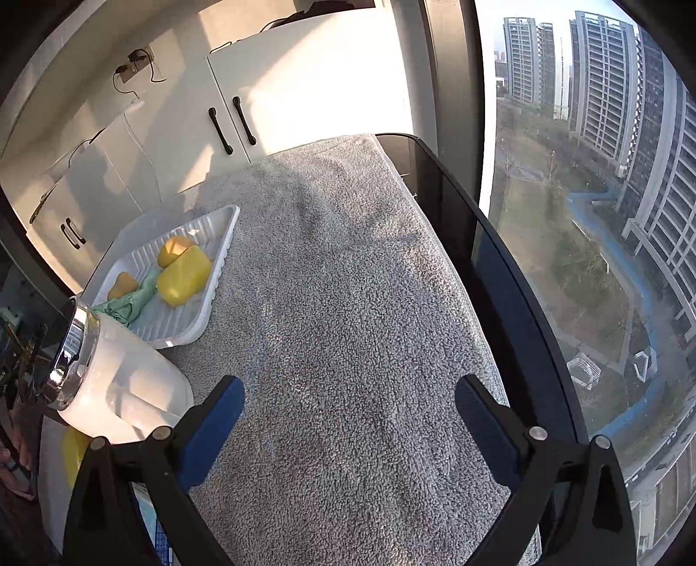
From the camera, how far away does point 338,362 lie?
0.177 m

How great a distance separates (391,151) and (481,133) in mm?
279

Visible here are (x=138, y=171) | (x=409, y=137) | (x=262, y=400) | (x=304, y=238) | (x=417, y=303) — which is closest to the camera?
(x=262, y=400)

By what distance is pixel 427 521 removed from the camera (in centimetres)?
10.4

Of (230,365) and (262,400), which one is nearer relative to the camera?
(262,400)

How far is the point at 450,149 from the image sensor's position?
0.502m

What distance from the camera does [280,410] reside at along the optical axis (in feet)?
0.537

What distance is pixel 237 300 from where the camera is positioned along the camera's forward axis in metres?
0.234

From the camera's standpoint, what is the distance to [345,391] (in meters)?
0.163

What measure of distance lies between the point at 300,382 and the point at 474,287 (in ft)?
0.494

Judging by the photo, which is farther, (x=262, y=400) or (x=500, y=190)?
(x=500, y=190)

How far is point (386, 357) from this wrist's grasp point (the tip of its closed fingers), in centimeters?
4.9

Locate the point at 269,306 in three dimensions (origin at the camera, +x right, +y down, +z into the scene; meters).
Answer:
(-0.068, 0.003, 0.220)

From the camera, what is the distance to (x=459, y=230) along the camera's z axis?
240 millimetres

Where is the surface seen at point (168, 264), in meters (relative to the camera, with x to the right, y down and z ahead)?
(-0.219, -0.046, 0.268)

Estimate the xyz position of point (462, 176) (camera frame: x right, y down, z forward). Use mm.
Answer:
(274, -306, 554)

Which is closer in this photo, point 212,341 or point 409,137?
point 212,341

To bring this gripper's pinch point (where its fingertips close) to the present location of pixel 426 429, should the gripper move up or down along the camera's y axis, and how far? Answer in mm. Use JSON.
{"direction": "down", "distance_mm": 38}

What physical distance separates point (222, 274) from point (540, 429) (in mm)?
290

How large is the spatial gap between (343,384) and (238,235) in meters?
0.234

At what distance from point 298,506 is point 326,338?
0.117 metres

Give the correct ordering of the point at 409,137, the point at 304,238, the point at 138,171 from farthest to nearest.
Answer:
the point at 138,171, the point at 409,137, the point at 304,238

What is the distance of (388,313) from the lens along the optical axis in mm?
192

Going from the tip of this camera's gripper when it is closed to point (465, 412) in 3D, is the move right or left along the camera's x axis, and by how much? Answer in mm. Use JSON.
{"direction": "right", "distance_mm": 46}

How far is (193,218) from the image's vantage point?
1.236 feet

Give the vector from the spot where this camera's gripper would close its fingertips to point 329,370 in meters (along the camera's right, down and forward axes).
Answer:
(-0.014, 0.009, 0.044)

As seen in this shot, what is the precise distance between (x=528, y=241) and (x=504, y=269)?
578mm
